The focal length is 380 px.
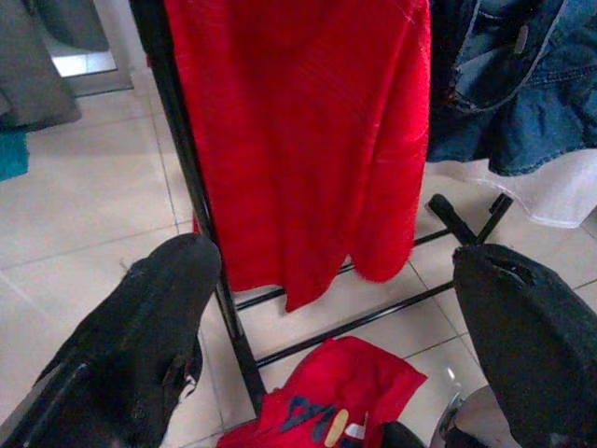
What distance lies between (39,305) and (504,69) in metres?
0.992

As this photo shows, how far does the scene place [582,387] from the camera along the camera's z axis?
6.2cm

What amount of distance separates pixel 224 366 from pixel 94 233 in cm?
49.8

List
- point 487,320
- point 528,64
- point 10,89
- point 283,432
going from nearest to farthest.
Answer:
1. point 487,320
2. point 528,64
3. point 283,432
4. point 10,89

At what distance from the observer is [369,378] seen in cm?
78.7

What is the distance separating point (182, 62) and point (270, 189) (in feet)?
0.659

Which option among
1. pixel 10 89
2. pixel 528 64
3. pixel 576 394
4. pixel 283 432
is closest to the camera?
pixel 576 394

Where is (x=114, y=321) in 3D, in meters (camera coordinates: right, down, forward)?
(-0.031, 0.016, 0.063)

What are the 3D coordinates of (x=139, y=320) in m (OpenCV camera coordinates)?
(-0.027, 0.016, 0.064)

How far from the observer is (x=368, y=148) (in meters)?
0.338

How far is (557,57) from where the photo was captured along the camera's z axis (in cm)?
41.2

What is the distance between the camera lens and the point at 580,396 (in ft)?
0.205

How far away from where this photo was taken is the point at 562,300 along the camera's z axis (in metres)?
0.070

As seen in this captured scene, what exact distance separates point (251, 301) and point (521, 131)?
646 mm

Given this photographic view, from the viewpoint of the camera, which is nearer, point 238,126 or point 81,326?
point 81,326

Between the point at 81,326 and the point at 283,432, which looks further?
the point at 283,432

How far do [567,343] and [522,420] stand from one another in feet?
0.067

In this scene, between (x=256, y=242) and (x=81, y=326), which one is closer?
(x=81, y=326)

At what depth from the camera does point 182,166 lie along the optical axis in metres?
0.436

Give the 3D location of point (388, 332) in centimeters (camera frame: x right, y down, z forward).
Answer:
(20.0, 24.6, 86.1)

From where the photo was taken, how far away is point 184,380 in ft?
0.254

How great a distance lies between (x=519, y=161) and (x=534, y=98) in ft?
0.254

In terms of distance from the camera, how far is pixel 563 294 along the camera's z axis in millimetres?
72
